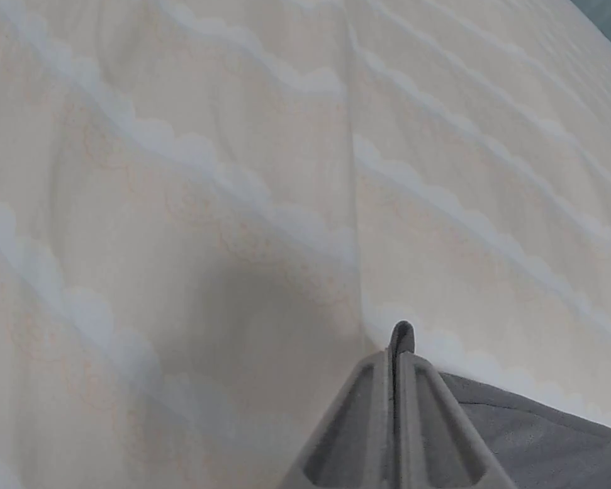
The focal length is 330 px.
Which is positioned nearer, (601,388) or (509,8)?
(601,388)

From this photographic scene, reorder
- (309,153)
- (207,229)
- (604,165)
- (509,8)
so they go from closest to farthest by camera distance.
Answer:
(207,229) → (309,153) → (604,165) → (509,8)

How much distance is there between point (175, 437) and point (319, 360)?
2.50 inches

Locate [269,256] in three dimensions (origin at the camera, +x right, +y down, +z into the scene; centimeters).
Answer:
(-1.6, 0.5, 14.7)

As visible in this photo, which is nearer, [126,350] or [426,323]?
[126,350]

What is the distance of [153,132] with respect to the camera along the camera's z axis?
0.15 metres

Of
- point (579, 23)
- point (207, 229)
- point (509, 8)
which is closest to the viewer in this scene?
point (207, 229)

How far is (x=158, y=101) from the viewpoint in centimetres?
15.6

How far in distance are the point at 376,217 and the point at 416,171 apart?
0.146ft

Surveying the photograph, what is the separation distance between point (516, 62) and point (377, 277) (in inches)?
12.10

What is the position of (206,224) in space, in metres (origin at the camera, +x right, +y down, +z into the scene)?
(-0.044, -0.008, 0.145)

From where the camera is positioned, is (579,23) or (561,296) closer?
(561,296)

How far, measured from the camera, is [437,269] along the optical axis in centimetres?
16.6

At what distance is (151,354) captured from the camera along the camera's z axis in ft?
0.41

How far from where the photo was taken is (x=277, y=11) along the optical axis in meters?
0.20

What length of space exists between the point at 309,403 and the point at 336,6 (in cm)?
25.7

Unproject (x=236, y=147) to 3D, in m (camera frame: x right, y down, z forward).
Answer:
(-0.035, -0.047, 0.160)

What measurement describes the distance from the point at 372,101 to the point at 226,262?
132 millimetres

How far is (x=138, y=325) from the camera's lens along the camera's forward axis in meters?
0.13

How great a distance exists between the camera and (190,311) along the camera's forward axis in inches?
5.23

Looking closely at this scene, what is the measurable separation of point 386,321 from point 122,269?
0.379 feet

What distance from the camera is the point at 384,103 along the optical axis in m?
0.19

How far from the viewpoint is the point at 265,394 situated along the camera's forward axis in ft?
0.42
